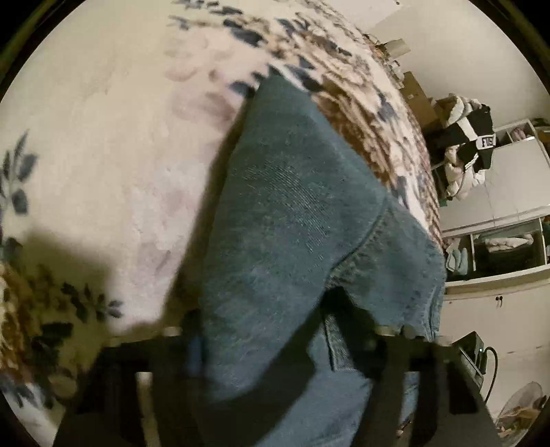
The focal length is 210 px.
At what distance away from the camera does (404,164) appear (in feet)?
0.911

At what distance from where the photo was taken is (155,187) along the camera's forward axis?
8.8 cm

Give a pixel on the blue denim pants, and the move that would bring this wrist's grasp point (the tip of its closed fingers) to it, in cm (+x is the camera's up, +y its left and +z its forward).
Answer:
[292, 206], offset (4.8, -0.8, -3.4)

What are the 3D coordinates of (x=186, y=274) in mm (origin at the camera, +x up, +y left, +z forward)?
(-19, 42, 92)

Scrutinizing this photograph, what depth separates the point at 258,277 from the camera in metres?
0.088

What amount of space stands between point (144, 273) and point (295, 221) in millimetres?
75

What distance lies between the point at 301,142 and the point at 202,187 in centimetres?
5.5

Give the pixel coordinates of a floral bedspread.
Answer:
(103, 137)

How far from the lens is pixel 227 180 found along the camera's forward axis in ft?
0.329

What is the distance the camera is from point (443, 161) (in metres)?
1.153

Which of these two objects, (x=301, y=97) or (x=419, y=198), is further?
(x=419, y=198)

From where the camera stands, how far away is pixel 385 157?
9.04 inches

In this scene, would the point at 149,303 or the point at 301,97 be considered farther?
the point at 301,97

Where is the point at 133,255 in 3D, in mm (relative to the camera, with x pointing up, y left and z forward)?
(-10, 65, 80)

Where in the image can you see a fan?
(519, 406)

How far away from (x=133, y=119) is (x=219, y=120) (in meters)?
0.051

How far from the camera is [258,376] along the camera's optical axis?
0.086m

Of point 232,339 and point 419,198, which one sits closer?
point 232,339

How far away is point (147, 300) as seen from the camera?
8.0cm

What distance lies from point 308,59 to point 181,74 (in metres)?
0.173
